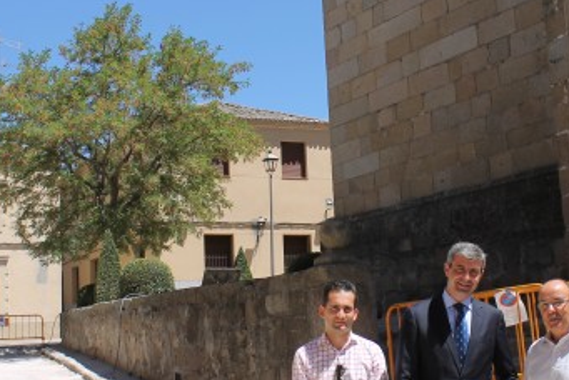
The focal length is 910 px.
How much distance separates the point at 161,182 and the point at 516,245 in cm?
1394

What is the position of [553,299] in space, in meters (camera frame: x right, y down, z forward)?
(1.05, 0.43, 3.50)

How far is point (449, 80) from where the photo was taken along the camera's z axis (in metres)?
11.2

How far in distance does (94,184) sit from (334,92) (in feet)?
35.3

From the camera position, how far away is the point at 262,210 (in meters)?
32.0

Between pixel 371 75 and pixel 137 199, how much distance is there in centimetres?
1098

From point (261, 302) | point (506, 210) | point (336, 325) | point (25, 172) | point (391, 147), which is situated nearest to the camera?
point (336, 325)

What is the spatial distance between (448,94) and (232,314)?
3998 mm

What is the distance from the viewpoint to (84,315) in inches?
798

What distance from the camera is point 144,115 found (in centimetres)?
2233

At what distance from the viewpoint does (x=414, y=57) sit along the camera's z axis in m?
11.8

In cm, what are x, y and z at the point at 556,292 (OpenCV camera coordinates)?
(106, 40, 351)

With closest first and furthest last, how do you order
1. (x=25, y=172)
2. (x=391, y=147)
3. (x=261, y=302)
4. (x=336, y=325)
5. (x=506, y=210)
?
1. (x=336, y=325)
2. (x=261, y=302)
3. (x=506, y=210)
4. (x=391, y=147)
5. (x=25, y=172)

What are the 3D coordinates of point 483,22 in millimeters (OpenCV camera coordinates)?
(2346, -1976, 10796)

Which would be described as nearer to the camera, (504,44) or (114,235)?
(504,44)

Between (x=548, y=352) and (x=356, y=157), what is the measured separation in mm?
9288

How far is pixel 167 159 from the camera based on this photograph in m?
22.6

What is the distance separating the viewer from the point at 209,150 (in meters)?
23.2

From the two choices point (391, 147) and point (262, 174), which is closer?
point (391, 147)

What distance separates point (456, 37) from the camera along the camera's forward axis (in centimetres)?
1118

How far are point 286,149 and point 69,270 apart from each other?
10.4 meters

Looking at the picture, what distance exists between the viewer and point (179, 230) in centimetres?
2293

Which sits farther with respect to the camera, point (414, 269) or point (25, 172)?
point (25, 172)
